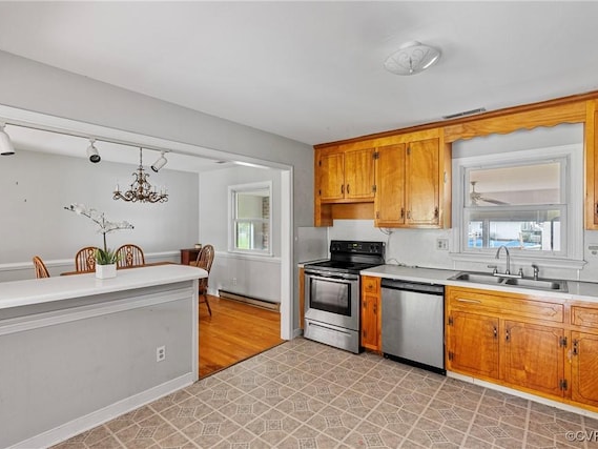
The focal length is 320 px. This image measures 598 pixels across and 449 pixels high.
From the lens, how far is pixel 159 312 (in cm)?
274

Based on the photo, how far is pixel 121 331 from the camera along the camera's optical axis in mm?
2498

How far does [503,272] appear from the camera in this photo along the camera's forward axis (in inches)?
127

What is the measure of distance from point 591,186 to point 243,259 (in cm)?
485

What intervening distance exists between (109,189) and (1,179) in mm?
1416

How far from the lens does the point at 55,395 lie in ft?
7.07

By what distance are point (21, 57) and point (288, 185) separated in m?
2.66

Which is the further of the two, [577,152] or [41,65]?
[577,152]

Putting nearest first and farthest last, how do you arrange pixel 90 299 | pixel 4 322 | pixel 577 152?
pixel 4 322
pixel 90 299
pixel 577 152

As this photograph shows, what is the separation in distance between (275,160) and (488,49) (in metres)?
2.35

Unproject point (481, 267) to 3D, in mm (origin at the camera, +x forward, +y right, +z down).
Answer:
(3390, 1930, 455)

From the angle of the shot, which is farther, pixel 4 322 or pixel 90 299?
pixel 90 299

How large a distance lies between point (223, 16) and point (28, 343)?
7.68ft

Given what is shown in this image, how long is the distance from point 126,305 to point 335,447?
6.12 ft

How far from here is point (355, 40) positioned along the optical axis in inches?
72.2

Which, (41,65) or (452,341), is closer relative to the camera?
(41,65)

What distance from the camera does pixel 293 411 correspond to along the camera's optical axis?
8.20ft

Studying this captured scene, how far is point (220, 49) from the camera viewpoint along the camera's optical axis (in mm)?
1914

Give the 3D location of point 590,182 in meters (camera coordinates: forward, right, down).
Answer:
(2.62, 2.36, -0.34)

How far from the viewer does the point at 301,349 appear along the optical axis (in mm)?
3706

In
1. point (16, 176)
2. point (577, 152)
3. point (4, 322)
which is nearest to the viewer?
point (4, 322)

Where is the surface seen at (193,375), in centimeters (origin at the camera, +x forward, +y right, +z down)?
(295, -98, 141)

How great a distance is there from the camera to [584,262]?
9.33 feet
